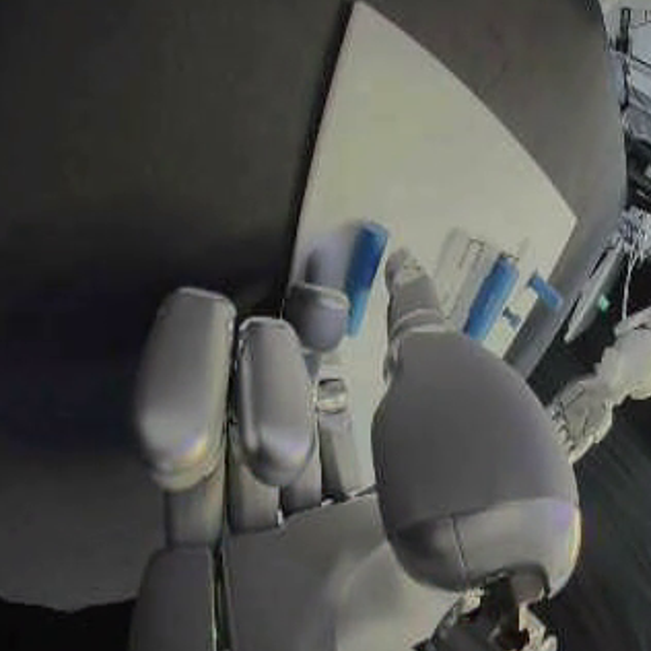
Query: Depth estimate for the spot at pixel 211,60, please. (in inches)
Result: It's about 2.9 inches away.
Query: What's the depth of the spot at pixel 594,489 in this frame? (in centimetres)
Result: About 98.5 centimetres from the camera.
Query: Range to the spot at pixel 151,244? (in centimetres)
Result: Its depth is about 9.8 centimetres.
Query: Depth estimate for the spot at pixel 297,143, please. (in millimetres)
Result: Roughly 105 millimetres from the viewpoint.
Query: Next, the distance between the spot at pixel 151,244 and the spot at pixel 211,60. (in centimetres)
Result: About 5.8 centimetres, straight-line.
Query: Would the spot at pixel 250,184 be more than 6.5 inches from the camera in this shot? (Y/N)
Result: N
